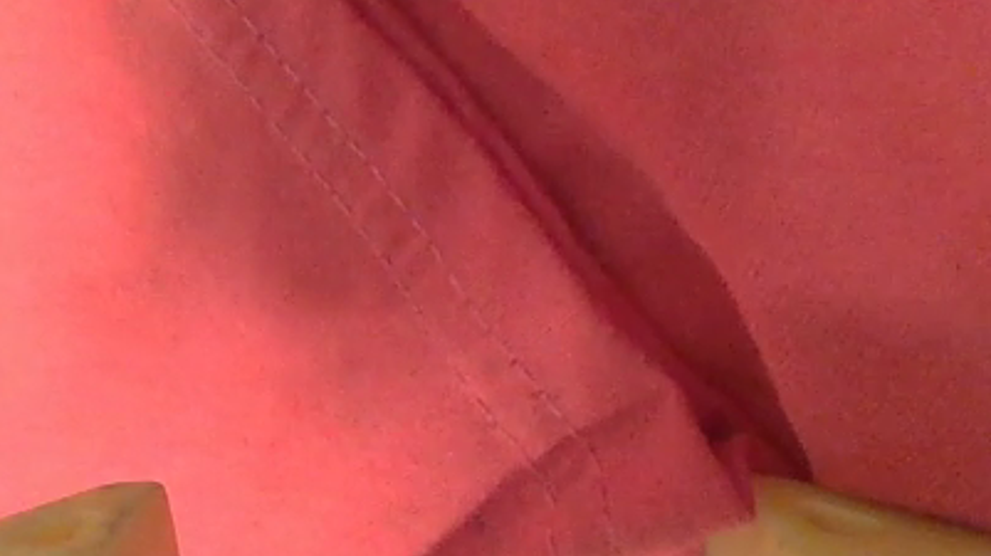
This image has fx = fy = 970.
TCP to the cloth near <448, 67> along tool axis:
24 mm
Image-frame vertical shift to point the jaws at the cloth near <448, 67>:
up
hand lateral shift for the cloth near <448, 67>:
right by 1 mm
